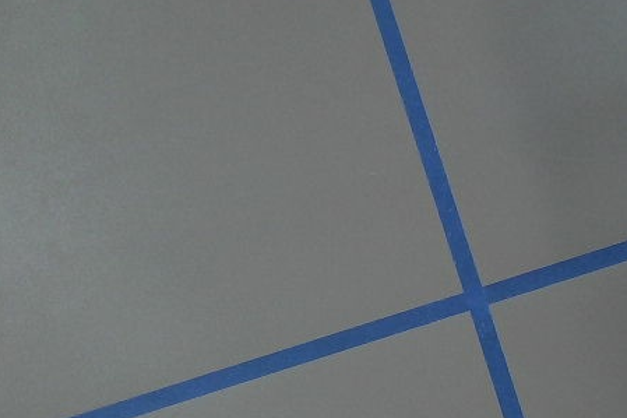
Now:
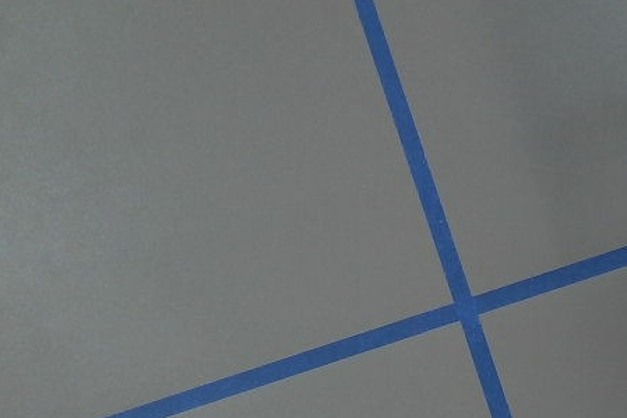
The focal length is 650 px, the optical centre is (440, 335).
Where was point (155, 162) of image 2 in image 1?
[163, 148]
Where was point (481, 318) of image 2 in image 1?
[491, 308]
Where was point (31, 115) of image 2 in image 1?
[38, 99]
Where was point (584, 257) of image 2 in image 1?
[596, 248]
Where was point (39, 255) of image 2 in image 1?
[44, 240]
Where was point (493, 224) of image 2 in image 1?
[504, 213]
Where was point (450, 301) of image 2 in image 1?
[460, 290]
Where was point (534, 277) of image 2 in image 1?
[545, 267]
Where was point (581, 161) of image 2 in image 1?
[594, 150]
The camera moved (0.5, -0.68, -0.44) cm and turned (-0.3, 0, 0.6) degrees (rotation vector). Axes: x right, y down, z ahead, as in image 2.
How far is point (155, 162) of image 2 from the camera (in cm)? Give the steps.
In image 1: (163, 148)
Lens distortion: small
Without the rotation = (163, 148) rotated by (0.3, 0, -0.6) degrees = (161, 147)
Shift in y = 147 − 162 = -15 px
Pixels from centre = 147 − 335 = -188 px
Depth = (focal length × move down − pixels from centre × move ahead) / shift = (650 × (-0.68) − (-188) × (-0.44)) / (-15) = (-442 − 82.72) / (-15) = -524.72 / (-15) = 35.0 cm
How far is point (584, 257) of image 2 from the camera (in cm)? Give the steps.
In image 1: (596, 248)
Lens distortion: small
Without the rotation = (596, 248) rotated by (0.3, 0, -0.6) degrees = (595, 243)
Shift in y = 243 − 257 = -14 px
Pixels from centre = 243 − 335 = -92 px
Depth = (focal length × move down − pixels from centre × move ahead) / shift = (650 × (-0.68) − (-92) × (-0.44)) / (-14) = (-442 − 40.48) / (-14) = -482.48 / (-14) = 34.5 cm
